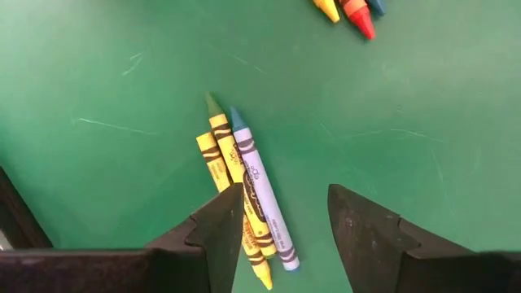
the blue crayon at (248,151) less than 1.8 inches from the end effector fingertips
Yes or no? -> Yes
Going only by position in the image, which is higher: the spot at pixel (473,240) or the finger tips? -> The finger tips
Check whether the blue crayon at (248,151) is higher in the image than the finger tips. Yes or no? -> Yes
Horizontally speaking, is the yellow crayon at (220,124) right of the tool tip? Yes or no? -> No
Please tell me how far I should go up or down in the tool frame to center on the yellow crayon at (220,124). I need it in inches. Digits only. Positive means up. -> 0.9
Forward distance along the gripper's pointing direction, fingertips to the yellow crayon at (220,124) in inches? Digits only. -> 1.2
